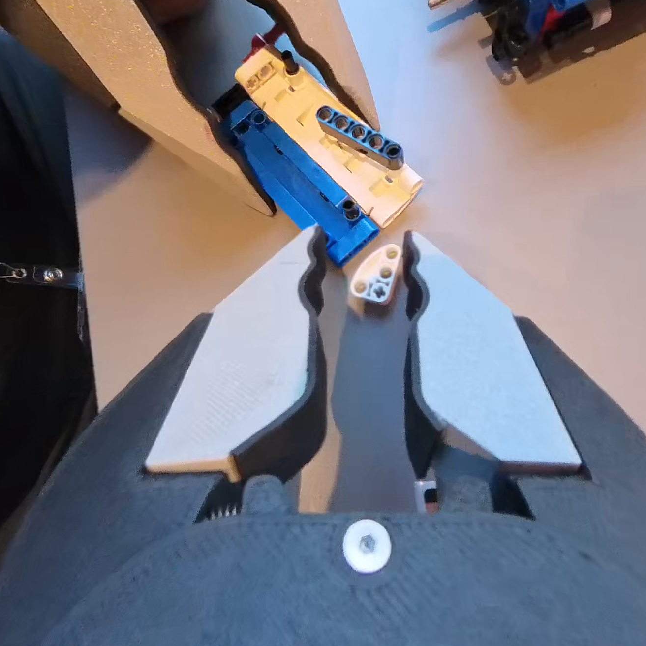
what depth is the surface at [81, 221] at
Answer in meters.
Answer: approx. 0.203 m
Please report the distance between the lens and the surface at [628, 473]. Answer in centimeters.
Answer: approx. 6.1 cm
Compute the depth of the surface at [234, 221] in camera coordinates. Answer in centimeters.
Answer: approx. 17.9 cm
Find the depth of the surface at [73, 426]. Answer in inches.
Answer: approx. 12.1 in
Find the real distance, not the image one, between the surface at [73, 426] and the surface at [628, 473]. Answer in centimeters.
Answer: approx. 33.1 cm
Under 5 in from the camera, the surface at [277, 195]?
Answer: nope
